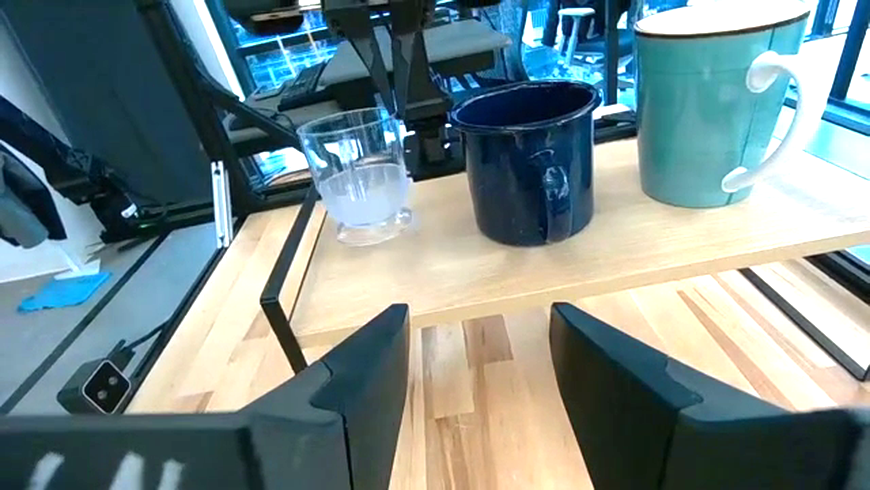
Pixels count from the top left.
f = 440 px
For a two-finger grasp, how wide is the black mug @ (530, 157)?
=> 3.3 inches or so.
